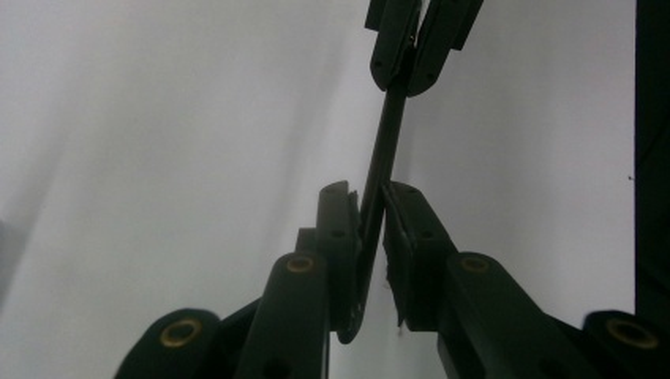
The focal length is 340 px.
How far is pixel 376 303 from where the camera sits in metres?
0.166

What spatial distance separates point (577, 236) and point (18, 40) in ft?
1.079

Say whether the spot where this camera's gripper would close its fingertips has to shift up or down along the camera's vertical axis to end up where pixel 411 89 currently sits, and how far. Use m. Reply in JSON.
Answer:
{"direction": "up", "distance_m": 0.044}

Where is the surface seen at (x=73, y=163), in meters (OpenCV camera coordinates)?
(-0.138, -0.014, 0.180)

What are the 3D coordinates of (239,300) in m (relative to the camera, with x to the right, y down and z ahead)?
(-0.046, 0.054, 0.165)

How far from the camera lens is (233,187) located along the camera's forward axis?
17.9 centimetres

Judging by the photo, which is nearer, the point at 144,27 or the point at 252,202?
the point at 252,202

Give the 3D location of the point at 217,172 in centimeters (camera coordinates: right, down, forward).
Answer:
(-6.2, -0.9, 18.0)

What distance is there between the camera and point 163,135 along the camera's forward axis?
185mm

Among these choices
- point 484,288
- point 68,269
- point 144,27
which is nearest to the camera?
point 484,288

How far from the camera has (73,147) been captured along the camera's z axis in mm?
182

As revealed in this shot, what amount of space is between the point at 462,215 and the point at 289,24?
14.8cm

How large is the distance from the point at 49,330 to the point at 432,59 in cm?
20.4

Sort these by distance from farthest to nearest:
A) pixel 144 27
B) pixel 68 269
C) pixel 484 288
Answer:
pixel 144 27 > pixel 68 269 > pixel 484 288

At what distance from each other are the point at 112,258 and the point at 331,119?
0.132 m

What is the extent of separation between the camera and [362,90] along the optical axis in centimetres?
19.4

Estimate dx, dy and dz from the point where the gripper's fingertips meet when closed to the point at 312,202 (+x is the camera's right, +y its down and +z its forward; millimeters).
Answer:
(-22, -1, 64)

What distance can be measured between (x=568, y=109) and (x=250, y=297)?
203 mm

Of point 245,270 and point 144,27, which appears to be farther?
point 144,27

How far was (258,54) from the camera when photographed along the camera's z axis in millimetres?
198

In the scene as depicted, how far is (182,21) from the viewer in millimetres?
203

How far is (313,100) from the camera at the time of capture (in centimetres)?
19.2

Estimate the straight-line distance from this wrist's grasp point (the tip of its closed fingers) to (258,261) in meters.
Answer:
0.079

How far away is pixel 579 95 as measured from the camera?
0.198m

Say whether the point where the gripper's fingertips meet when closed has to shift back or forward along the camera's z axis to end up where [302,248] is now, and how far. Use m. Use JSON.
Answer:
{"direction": "back", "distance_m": 0.030}

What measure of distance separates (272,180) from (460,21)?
0.114 metres

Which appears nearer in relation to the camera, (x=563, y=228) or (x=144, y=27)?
(x=563, y=228)
